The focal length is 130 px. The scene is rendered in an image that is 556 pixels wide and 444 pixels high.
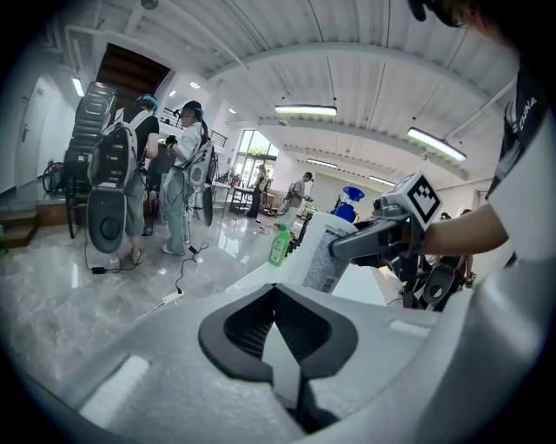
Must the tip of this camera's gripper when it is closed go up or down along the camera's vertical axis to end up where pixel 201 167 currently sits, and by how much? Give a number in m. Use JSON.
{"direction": "up", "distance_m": 0.514}

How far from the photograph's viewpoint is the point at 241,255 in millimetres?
1798

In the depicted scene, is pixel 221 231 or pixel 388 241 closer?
pixel 388 241

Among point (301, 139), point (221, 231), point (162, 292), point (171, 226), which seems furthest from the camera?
point (301, 139)

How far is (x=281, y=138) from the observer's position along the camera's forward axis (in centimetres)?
439.2

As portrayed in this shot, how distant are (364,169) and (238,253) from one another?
16.430 feet

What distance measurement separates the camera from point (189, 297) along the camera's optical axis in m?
0.881

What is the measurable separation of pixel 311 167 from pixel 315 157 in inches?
17.54

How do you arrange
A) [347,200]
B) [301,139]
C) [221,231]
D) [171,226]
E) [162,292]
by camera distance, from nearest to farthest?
[347,200] < [162,292] < [171,226] < [221,231] < [301,139]

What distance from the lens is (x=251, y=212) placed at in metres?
3.773

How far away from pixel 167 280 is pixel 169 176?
0.940 meters

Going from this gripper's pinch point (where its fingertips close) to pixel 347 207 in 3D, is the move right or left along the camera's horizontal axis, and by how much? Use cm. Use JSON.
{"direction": "right", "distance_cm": 10.2}

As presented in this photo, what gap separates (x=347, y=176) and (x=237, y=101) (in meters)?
4.408

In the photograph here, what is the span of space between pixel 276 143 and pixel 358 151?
2.846 m

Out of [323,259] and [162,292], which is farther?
[162,292]

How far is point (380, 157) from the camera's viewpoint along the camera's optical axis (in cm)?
316.5

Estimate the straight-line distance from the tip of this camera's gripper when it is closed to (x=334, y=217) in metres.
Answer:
0.110

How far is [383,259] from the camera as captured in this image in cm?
17.8

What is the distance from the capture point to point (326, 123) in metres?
2.636

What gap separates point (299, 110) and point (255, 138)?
3.359 meters

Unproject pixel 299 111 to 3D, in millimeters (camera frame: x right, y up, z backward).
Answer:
(459, 2125, -2102)

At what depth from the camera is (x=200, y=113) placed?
3.119 ft

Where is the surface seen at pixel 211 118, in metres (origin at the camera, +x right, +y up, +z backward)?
(-1.353, 2.159, -2.194)

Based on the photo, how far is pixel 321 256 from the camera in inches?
6.47

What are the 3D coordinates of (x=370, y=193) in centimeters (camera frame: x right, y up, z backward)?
(370.8, 103.7, -443.6)

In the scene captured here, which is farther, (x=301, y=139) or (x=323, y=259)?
(x=301, y=139)

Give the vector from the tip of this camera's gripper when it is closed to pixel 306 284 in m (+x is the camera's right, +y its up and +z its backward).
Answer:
(0.034, -0.036, -0.058)
